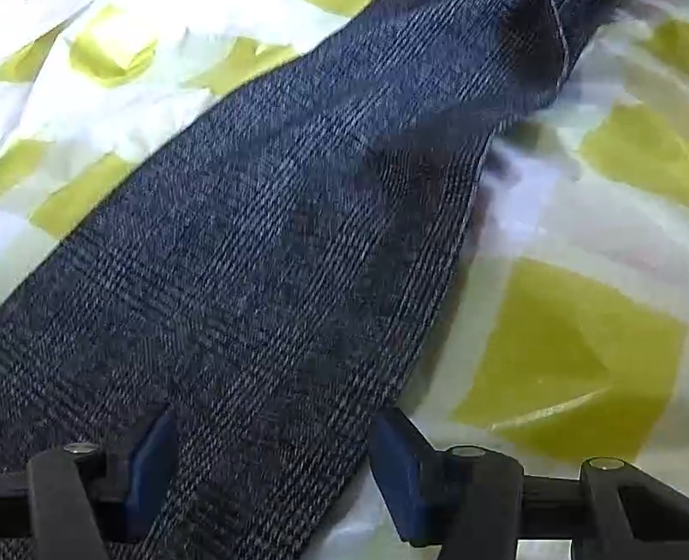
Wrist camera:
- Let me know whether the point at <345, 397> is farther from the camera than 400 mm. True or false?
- false
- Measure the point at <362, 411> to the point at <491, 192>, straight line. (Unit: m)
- 0.095 m
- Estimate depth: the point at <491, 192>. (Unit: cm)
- 22.4 cm
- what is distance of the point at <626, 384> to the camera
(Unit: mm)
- 167 mm
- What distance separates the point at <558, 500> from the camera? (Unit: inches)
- 3.6 in
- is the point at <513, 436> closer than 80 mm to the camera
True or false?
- false
